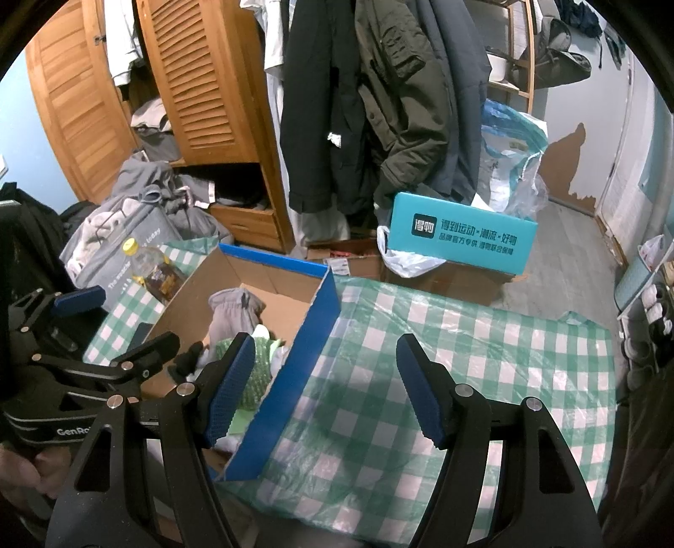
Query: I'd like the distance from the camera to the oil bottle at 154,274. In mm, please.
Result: It's about 398 millimetres away.
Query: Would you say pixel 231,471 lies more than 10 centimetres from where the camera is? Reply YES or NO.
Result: YES
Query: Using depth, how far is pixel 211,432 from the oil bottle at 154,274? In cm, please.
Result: Best guess: 43.5 centimetres.
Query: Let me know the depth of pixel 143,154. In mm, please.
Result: About 800 millimetres from the camera.
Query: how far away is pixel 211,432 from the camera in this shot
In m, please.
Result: About 0.065 metres.
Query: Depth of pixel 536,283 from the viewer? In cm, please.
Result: Close to 82.8 centimetres.
